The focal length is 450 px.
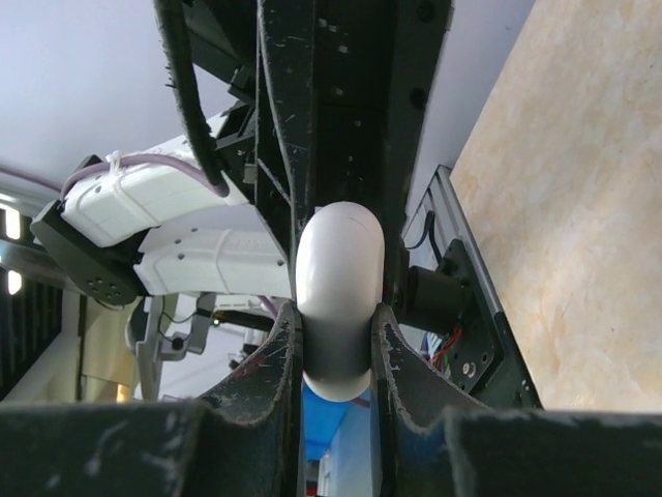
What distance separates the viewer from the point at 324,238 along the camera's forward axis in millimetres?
124

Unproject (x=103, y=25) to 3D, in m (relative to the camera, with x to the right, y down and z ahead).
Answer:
(-0.313, -0.308, 0.633)

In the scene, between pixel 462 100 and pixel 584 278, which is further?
pixel 462 100

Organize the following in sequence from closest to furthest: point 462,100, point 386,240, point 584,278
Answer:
point 386,240 < point 584,278 < point 462,100

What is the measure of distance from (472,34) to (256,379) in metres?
0.644

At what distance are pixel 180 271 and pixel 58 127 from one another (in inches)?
17.41

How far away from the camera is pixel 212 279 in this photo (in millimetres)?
454

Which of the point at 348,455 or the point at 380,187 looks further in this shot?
the point at 348,455

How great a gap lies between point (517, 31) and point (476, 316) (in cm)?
41.9

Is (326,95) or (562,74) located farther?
(562,74)

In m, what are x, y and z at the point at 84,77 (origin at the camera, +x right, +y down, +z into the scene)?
(-0.361, -0.251, 0.674)

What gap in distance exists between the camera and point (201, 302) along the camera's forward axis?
867 millimetres

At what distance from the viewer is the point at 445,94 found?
0.653 m

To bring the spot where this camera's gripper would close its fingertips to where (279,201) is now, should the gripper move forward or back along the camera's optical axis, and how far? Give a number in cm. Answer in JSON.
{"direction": "forward", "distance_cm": 6.0}

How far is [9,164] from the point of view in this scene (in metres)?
0.763

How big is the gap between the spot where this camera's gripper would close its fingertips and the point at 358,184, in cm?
5.1

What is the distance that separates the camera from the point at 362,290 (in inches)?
4.85

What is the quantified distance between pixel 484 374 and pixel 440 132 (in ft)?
1.387

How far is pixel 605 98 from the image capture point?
0.335m

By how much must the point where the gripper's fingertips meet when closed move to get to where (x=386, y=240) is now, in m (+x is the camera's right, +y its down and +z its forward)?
(0.015, -0.024, 0.014)

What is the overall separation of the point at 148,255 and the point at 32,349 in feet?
14.755

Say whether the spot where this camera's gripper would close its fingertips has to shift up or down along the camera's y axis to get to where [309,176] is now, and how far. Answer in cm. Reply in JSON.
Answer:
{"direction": "up", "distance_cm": 4.8}

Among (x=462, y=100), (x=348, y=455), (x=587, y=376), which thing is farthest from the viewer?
(x=348, y=455)

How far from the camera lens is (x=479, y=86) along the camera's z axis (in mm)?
640

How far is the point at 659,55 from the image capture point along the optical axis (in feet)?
0.952

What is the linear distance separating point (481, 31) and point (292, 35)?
0.536 m

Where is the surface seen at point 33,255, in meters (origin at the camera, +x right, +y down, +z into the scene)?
(-0.450, 0.010, 0.700)
